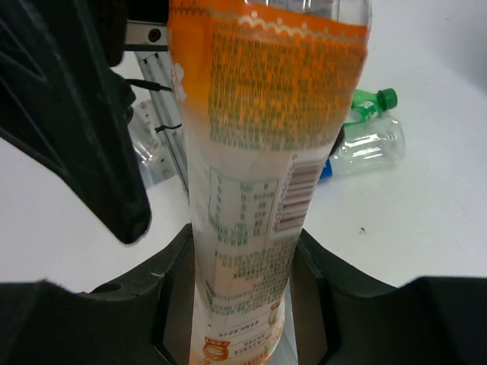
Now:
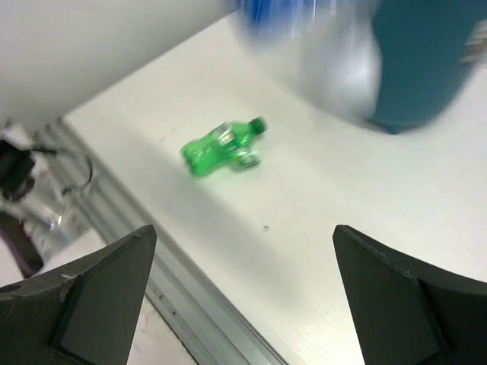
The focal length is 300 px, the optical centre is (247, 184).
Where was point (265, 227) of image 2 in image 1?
[362, 229]
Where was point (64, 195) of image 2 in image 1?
[158, 133]
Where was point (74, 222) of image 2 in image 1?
[162, 163]
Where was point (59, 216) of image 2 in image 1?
[150, 155]
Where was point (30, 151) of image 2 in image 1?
[132, 83]
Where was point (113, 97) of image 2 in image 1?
hidden
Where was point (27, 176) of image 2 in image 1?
[128, 108]
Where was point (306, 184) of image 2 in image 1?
[430, 190]
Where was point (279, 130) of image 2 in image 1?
[412, 109]
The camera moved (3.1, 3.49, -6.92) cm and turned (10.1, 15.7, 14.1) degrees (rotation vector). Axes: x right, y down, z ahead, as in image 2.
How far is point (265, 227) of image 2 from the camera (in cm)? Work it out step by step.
In image 1: (362, 229)
Lens distortion: small
With the camera's turn undone = (362, 229) rotated by (-10.1, -15.7, -14.1) degrees = (291, 261)
Disparity in y = 261 − 227 = 34 px
Pixels from centre = 261 − 184 = 77 px
Depth = (focal length × move down − pixels from centre × move ahead) ÷ disparity = (300 × 3.49 − 77 × (-6.92)) ÷ 34 = (1047 − (-532.84)) ÷ 34 = 1579.84 ÷ 34 = 46.5 cm
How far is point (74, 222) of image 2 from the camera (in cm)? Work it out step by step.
In image 1: (162, 163)
Lens distortion: small
With the camera's turn undone = (162, 163) rotated by (-10.1, -15.7, -14.1) degrees = (66, 252)
Disparity in y = 252 − 222 = 30 px
Pixels from centre = 252 − 184 = 68 px
Depth = (focal length × move down − pixels from centre × move ahead) ÷ disparity = (300 × 3.49 − 68 × (-6.92)) ÷ 30 = (1047 − (-470.56)) ÷ 30 = 1517.56 ÷ 30 = 50.6 cm
